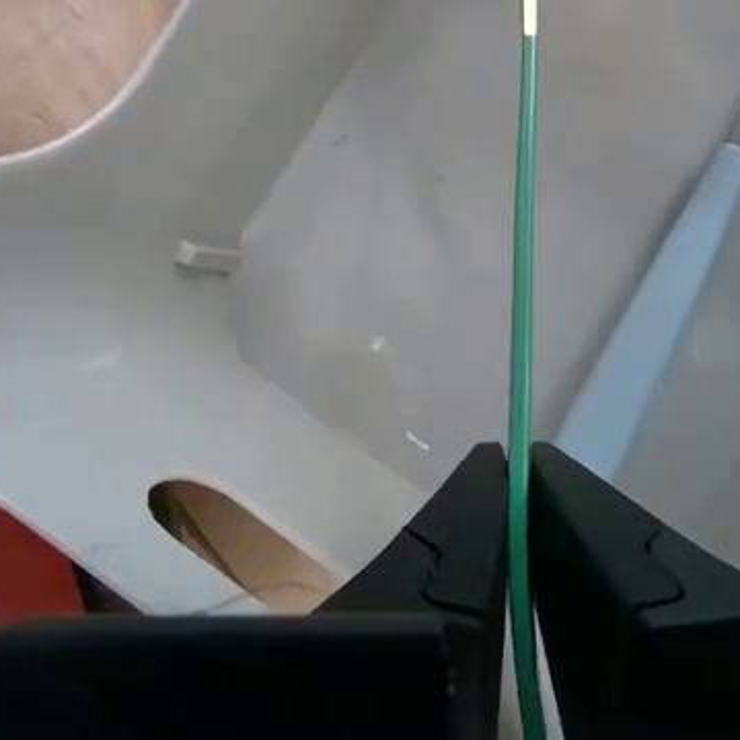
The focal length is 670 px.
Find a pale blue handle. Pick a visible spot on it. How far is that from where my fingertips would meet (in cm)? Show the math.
Where the fingertips would meet: at (528, 479), depth ≈ 10.9 cm
Pale blue handle: at (611, 410), depth ≈ 14.3 cm
Ahead = object depth − fingertip depth = 14.3 − 10.9 = 3.4 cm
Right of the fingertips ≈ 2.1 cm
Down from the fingertips ≈ -0.9 cm
Total distance = √(ahead² + right² + down²) = √(3.4² + 2.1² + (-0.9)²) = 4.1 cm
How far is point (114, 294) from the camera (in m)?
0.12
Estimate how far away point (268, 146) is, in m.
0.14
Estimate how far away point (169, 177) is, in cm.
12.2
